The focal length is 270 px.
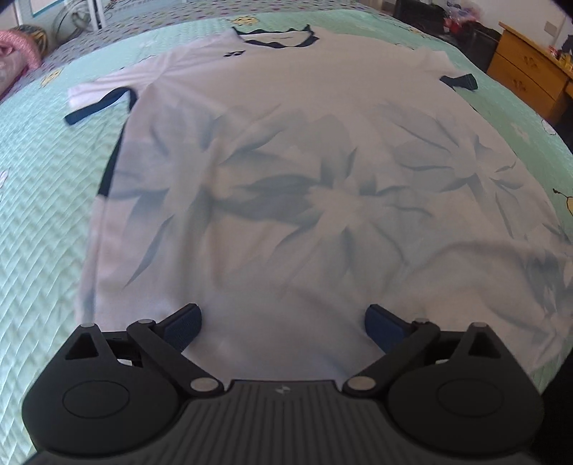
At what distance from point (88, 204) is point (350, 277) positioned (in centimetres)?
22.5

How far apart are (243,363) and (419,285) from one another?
121mm

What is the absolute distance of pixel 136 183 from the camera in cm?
20.3

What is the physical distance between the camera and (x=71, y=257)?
164 millimetres

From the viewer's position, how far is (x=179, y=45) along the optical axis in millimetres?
410

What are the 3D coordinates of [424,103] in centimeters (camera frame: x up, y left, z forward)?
(19.4, -19.8, 29.3)

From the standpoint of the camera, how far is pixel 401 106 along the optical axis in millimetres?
279

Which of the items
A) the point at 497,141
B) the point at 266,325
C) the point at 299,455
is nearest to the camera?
the point at 299,455

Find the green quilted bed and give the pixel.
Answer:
[42,200]

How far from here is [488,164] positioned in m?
0.24

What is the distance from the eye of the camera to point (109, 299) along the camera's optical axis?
150 millimetres

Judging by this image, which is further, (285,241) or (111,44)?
(111,44)

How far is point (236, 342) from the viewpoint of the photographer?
0.450 feet

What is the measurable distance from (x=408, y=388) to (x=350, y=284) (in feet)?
0.34

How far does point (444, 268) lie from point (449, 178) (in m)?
0.10

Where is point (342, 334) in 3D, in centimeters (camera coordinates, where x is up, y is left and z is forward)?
(-5.1, -3.4, 14.1)

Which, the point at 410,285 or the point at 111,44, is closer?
the point at 410,285

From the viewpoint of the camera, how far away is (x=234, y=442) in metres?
0.04
